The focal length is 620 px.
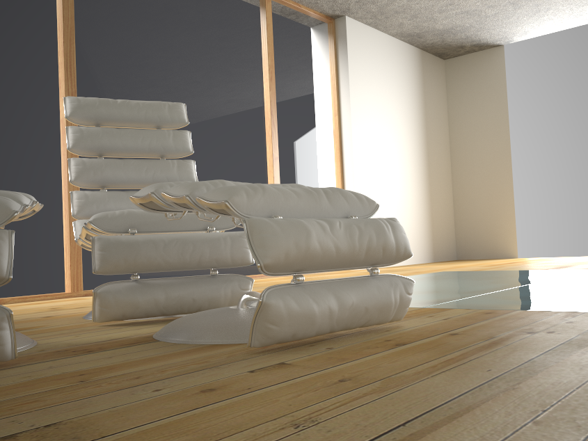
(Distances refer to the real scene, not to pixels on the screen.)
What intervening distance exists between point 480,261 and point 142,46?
4.04 metres

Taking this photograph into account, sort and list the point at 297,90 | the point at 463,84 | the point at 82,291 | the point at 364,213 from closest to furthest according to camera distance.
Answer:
the point at 364,213
the point at 82,291
the point at 297,90
the point at 463,84

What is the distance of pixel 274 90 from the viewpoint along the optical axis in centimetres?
526

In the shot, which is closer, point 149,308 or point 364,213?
point 364,213

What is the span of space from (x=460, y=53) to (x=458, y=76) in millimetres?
269

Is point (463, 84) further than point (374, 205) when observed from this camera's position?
Yes

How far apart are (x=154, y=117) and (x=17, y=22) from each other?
4.36 ft

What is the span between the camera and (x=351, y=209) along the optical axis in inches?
67.5

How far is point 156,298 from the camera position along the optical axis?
6.84 feet

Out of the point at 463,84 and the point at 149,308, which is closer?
the point at 149,308

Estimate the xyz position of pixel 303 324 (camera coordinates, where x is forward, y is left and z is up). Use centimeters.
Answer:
(139, -2, -23)

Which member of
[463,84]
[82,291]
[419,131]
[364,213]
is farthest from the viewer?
[463,84]

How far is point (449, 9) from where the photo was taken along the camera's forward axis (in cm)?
592

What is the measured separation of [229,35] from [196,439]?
452 cm

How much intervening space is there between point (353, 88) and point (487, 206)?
2.37 m

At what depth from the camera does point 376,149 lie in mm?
6215

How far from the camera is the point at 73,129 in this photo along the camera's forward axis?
107 inches

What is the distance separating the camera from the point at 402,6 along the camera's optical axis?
19.0 feet

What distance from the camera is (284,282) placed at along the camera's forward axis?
431 centimetres

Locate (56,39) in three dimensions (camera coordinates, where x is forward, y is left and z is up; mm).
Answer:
(3745, 1448, 1103)

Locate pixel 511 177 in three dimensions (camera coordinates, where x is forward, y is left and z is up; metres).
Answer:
(7.03, -2.47, 0.49)

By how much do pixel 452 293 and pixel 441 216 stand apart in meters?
4.64

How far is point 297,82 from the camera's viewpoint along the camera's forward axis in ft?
18.2
